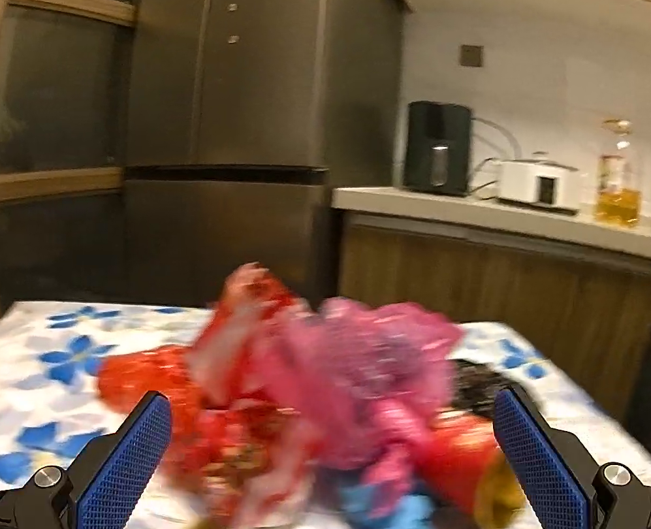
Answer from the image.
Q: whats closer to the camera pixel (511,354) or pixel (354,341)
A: Pixel (354,341)
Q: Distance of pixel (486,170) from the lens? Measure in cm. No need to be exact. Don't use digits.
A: One hundred twenty-six centimetres
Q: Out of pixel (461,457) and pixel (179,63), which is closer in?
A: Pixel (461,457)
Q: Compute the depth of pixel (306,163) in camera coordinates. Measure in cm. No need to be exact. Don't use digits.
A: Eighty-nine centimetres
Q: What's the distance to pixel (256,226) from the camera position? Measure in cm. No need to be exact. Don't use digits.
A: Ninety-seven centimetres
